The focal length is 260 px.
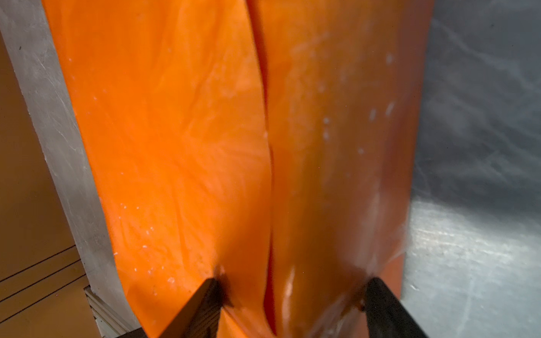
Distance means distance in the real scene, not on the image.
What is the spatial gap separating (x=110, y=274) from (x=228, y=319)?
0.496m

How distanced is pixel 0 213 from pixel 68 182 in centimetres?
17.2

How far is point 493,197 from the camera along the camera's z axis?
96mm

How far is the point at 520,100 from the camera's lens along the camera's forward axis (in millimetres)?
81

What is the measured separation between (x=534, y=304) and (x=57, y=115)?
559mm

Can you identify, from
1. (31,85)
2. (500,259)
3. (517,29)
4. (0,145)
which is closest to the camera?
(517,29)

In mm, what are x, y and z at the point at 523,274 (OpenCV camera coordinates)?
(102, 39, 98)

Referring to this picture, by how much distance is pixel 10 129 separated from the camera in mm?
533

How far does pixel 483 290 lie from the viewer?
0.109 meters

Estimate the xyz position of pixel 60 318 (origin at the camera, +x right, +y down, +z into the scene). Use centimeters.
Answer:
(-47.4, 31.4, 66.1)

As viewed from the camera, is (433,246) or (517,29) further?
(433,246)

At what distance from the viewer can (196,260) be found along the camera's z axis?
0.105 metres

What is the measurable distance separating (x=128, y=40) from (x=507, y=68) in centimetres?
13.0

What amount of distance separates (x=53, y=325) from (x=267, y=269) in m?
0.804

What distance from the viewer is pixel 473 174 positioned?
9.8cm

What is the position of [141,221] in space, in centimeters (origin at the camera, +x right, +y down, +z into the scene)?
(-5.7, 2.1, 12.4)

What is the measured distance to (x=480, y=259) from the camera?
0.348 feet

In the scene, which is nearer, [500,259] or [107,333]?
[500,259]

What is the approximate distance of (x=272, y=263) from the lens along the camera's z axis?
79 mm

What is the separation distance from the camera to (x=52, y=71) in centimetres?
38.1

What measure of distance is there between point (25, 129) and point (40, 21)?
0.277 m

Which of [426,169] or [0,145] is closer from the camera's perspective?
[426,169]

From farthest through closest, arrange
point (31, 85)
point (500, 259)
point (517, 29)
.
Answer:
1. point (31, 85)
2. point (500, 259)
3. point (517, 29)
